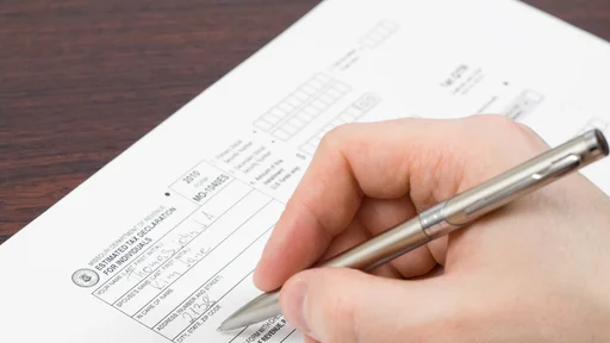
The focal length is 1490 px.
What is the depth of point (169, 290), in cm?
51.8
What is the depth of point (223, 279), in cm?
52.3
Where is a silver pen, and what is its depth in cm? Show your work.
Location: (443, 216)
Edge pixels: (218, 330), (604, 137)
Span in pixels = sqrt((604 - 218)^2 + (330 - 137)^2) = 432 px
Actual span ≈ 13.0 cm
Distance = focal length * actual span / span in pixels = 1490 * 13.0 / 432 = 44.8 cm
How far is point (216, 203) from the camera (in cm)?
55.1
